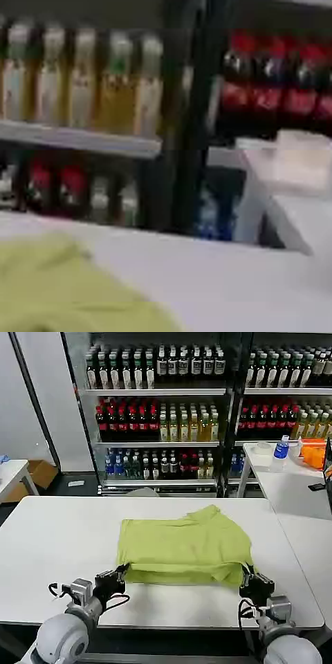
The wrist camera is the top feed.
The spot at (145, 164) — depth? In m, please. Return JSON.
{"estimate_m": 1.55}
The spot at (256, 266) nearer to the lens than the spot at (274, 42)? Return JSON.
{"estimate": true}
Estimate depth: the spot at (118, 194). In m, please. Return JSON.
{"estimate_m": 1.51}
What is the distance between the camera and the spot at (217, 53)? In m, please. Return JSON.
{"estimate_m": 1.26}
Can you tell me whether the spot at (61, 260) or the spot at (57, 106) is closer to the camera? Return JSON.
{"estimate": "spot at (61, 260)"}
